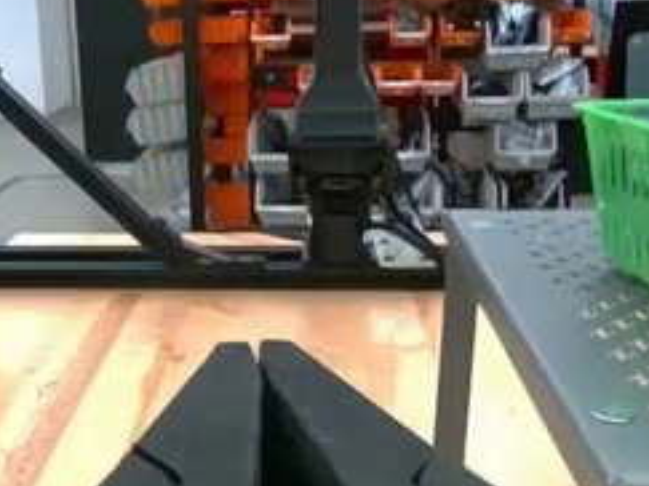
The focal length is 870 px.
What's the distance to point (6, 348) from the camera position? 0.63 metres
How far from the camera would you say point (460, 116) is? 2.32 metres
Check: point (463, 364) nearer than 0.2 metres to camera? no
